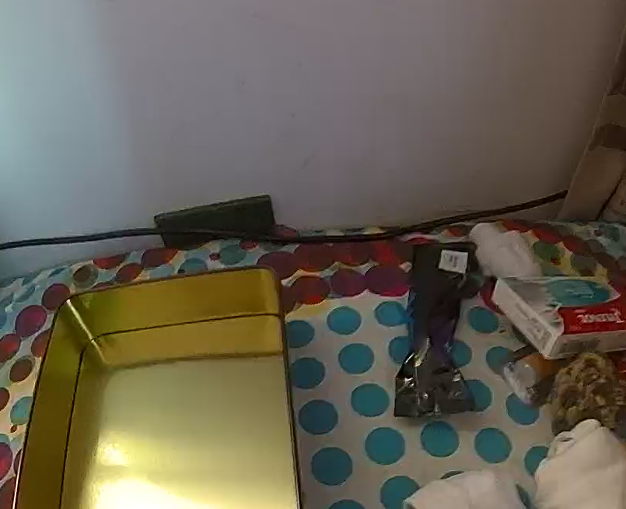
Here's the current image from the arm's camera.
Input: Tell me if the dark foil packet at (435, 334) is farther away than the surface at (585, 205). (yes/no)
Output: No.
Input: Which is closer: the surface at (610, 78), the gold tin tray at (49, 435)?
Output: The gold tin tray at (49, 435) is closer to the camera.
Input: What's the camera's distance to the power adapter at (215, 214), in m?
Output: Roughly 0.396 m.
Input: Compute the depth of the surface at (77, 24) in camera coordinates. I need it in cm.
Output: Close to 27.5 cm.
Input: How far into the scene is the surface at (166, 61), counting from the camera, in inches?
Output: About 12.1 in.
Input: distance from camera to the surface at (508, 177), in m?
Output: 0.394 m or so.
